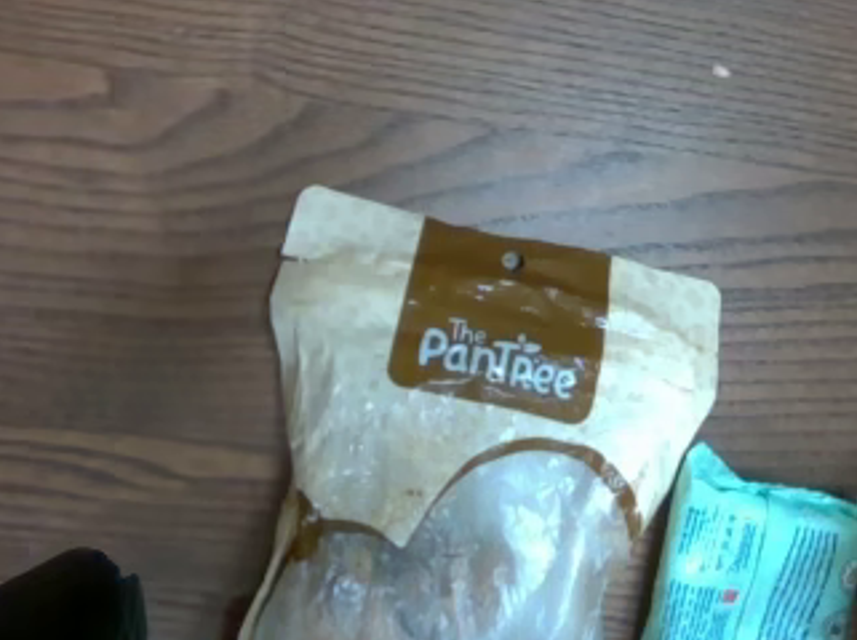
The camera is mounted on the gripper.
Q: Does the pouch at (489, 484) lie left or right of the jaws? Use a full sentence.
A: From the hand's current position, the pouch at (489, 484) is to the left.
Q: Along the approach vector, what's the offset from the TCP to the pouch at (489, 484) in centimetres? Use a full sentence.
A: The axial distance from the jaws to the pouch at (489, 484) is 16 centimetres.
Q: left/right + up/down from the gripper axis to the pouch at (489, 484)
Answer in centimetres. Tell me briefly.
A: The gripper should go 2 centimetres left and 11 centimetres down.
